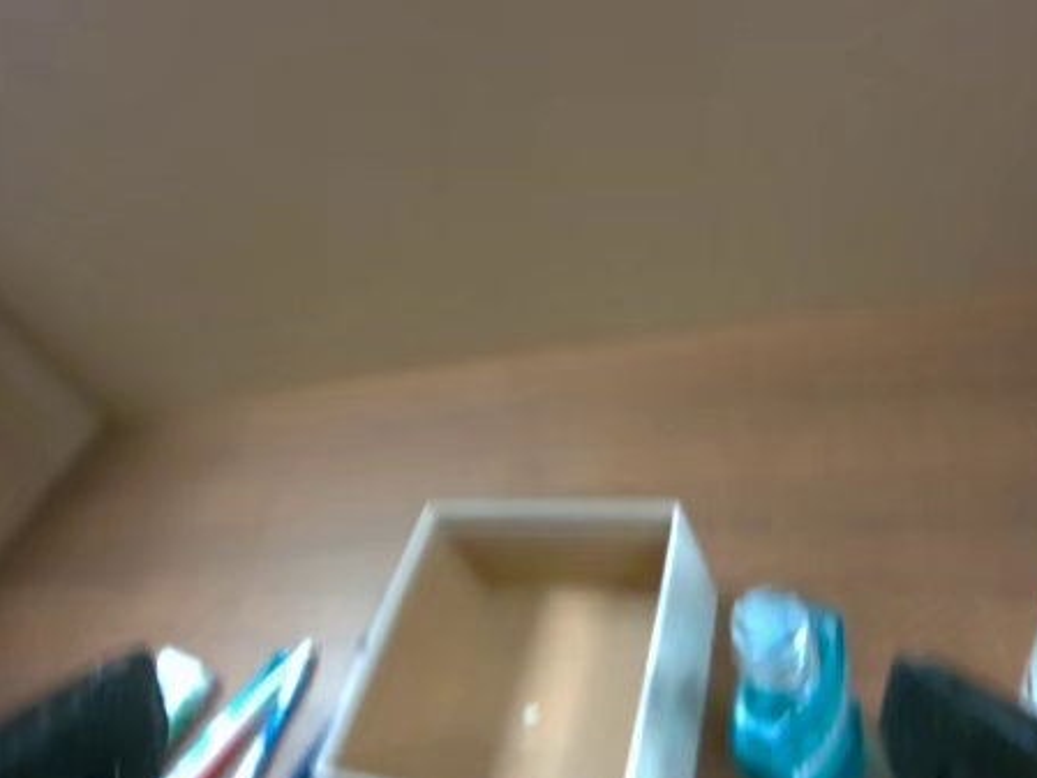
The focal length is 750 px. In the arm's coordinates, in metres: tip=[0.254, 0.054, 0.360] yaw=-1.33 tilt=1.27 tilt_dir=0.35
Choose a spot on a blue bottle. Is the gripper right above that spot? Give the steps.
Blue bottle: pixel (793, 707)
Going straight down, the gripper lands: below the picture
Error right in the picture ≈ 0.023 m
Error up in the picture ≈ 0.107 m
Picture right, in the arm's axes = (cos(yaw), sin(yaw)) = (cos(-1.33), sin(-1.33)) = (0.238, -0.971)
Picture up, in the arm's axes = (-sin(yaw), cos(yaw)) = (0.971, 0.238)
Move = error right * picture right + error up * picture up = 0.023 * (0.238, -0.971) + 0.107 * (0.971, 0.238) = (0.109, 0.003) m
Target = tip + move = (0.254, 0.054) + (0.109, 0.003) = (0.363, 0.057) m
Distance to move = sqrt(0.109^2 + 0.003^2) = 0.109 m
Lined up (within 0.02 m)? 0.109 >= 0.02, so no
